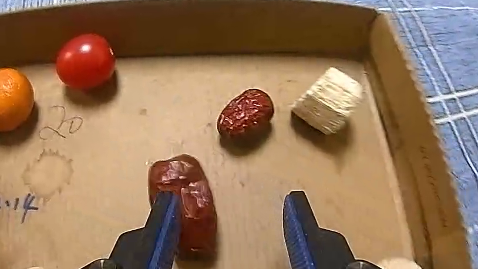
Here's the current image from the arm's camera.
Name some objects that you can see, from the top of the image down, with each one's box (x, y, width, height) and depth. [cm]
red tomato: [56, 33, 59, 57]; 16.6 cm
beige textured cube: [291, 68, 72, 66]; 16.3 cm
brown red date: [217, 88, 57, 52]; 16.5 cm
brown red date: [148, 154, 69, 105]; 14.3 cm

